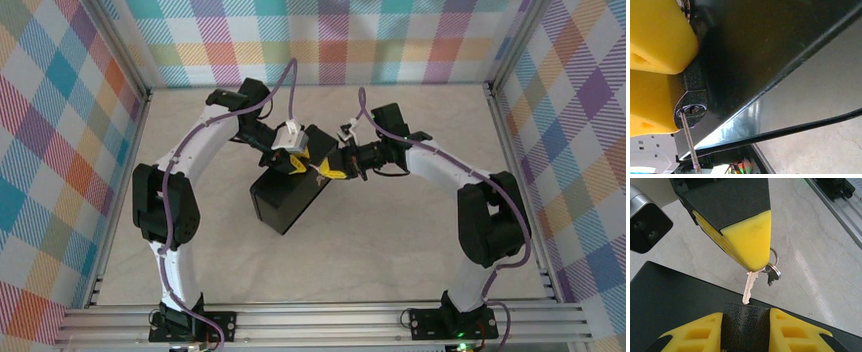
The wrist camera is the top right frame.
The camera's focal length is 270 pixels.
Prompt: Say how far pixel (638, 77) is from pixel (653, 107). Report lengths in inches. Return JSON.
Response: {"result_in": 0.7}

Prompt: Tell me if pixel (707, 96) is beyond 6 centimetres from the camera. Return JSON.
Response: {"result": true}

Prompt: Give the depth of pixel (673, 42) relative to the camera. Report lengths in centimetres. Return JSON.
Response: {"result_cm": 9.1}

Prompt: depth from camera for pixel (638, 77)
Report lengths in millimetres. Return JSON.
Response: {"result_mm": 122}

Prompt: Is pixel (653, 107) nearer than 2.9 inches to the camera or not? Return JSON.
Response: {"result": false}

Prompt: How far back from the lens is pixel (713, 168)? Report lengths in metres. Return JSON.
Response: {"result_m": 0.504}

